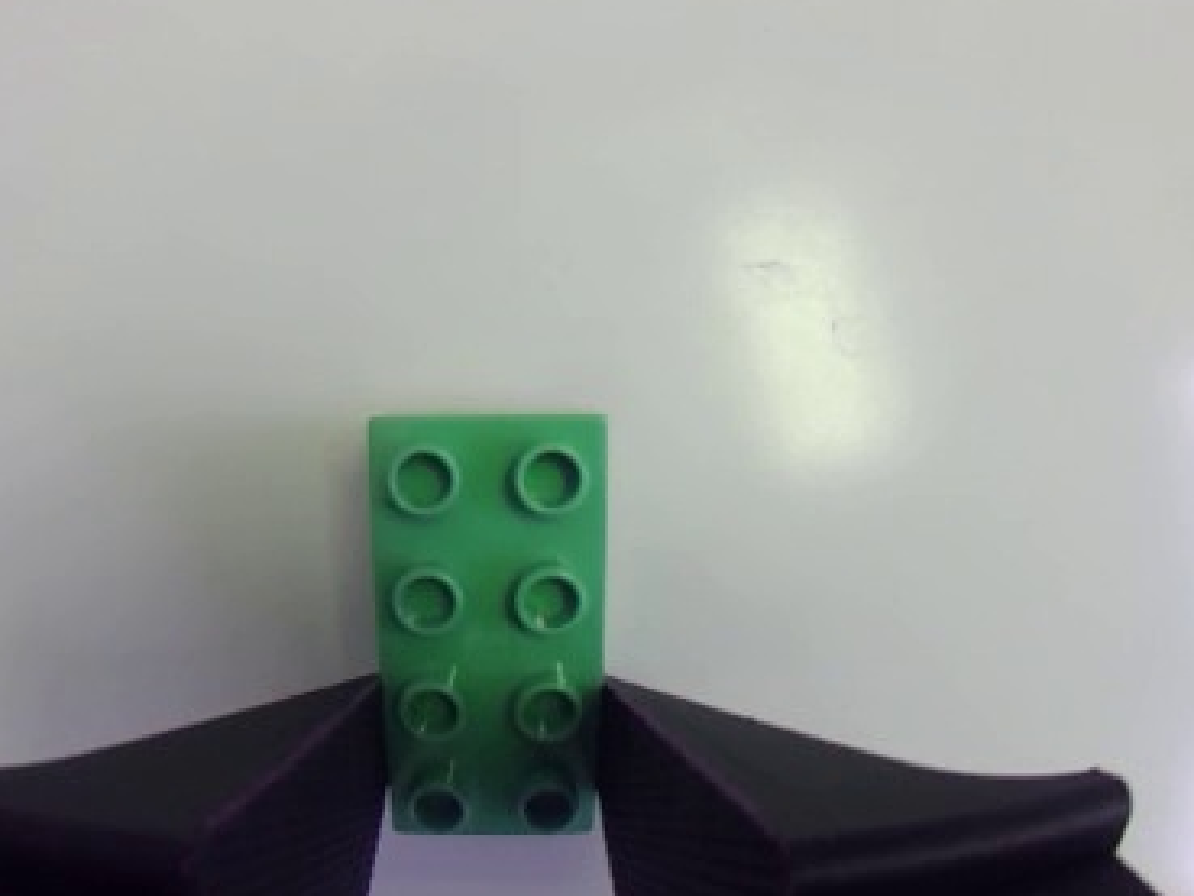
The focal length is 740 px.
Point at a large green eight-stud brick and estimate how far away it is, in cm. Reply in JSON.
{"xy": [490, 616], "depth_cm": 10.6}
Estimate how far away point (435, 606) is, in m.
0.106
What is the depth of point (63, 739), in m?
0.132
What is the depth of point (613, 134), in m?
0.118
